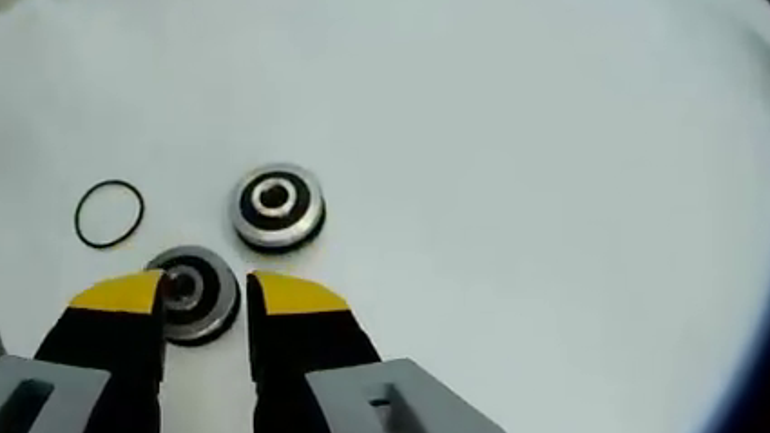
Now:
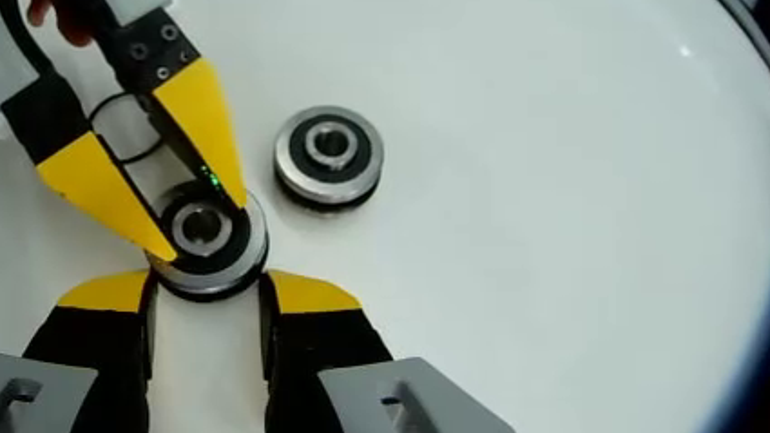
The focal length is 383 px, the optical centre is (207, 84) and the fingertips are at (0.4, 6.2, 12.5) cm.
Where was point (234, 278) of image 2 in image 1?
[213, 323]
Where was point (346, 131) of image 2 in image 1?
[286, 184]
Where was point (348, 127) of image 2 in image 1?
[287, 180]
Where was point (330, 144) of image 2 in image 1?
[274, 197]
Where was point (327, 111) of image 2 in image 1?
[267, 169]
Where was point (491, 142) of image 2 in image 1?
[429, 153]
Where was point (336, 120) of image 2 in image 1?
[275, 176]
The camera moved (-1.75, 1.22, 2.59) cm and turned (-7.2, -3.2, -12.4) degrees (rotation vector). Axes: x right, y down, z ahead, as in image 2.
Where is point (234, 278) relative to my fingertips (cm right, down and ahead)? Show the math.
Same point in image 1: (213, 323)
Lens distortion: too large to triangulate
Estimated depth ≈ 10.7 cm
Right of the camera ≈ 0.8 cm
Down from the camera ≈ 6.0 cm
Offset = (right, down, depth) − fingertips = (0.8, 6.0, 10.7) − (0.4, 6.2, 12.5) = (0.4, -0.2, -1.8) cm
If I closed now, would that point be between the fingertips? yes
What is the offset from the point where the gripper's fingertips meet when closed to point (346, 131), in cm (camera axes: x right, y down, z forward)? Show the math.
Same point in image 1: (286, 184)
Lens distortion: too large to triangulate
Estimated depth ≈ 13.4 cm
Right of the camera ≈ 5.1 cm
Down from the camera ≈ 1.7 cm
Offset = (right, down, depth) − fingertips = (5.1, 1.7, 13.4) − (0.4, 6.2, 12.5) = (4.7, -4.5, 0.9) cm
If I closed now, would that point be between the fingertips? no
